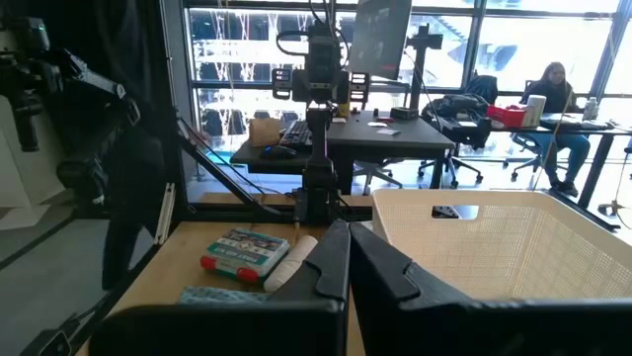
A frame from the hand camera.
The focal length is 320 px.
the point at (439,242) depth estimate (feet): 1.8
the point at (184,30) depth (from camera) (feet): 11.3
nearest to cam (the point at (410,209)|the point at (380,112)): point at (410,209)
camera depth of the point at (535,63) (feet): 11.6
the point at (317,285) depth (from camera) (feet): 0.2
